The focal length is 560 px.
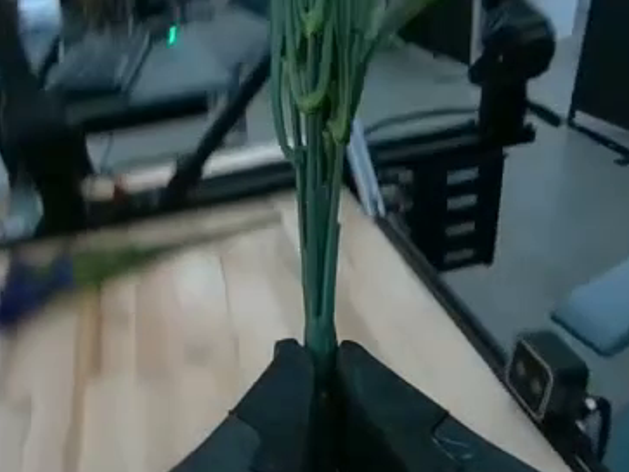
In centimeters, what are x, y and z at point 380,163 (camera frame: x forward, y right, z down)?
(77.3, 8.7, -9.6)

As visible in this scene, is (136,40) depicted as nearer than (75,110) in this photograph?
No

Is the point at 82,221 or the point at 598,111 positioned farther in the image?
the point at 598,111

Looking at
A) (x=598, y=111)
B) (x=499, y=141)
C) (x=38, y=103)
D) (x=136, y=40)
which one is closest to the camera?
(x=38, y=103)

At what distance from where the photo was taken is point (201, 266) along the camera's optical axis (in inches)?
24.00

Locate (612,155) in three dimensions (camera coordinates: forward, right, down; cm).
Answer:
(309.0, 155.9, -41.9)

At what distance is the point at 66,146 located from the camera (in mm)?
636

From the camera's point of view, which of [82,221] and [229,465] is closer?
[229,465]

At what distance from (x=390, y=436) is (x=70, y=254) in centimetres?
64.2

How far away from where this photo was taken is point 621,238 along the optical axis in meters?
2.399

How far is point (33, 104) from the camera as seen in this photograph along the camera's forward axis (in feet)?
2.033

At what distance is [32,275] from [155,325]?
6.33 inches

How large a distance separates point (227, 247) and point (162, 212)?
0.124 metres

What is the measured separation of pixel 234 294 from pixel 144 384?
0.138 meters

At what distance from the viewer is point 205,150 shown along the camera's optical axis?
69.1 centimetres

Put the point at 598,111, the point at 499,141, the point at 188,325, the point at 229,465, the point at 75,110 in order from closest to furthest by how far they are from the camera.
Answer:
the point at 229,465 → the point at 188,325 → the point at 499,141 → the point at 75,110 → the point at 598,111

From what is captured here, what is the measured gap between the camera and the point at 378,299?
534 millimetres

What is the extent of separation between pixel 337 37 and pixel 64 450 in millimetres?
396

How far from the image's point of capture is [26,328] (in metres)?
0.533

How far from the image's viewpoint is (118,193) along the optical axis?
2.360 feet

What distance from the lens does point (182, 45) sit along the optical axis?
131.9 centimetres

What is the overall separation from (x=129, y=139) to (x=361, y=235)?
0.556 m

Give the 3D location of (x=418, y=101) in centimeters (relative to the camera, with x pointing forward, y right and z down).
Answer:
(346.9, 61.4, -80.0)
